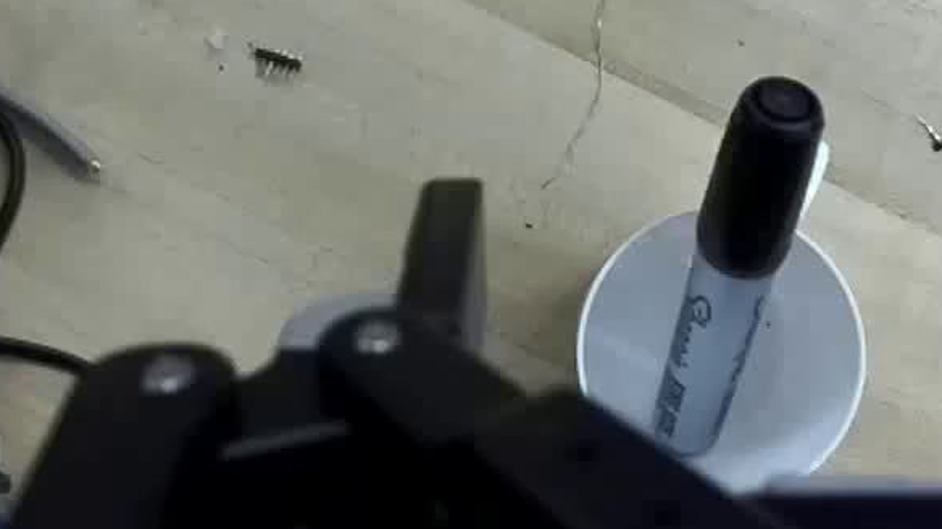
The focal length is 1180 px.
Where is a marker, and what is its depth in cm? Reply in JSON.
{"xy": [760, 178], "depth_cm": 26.0}
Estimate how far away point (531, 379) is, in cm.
37.0
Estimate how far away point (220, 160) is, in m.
0.375
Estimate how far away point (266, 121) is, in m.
0.378
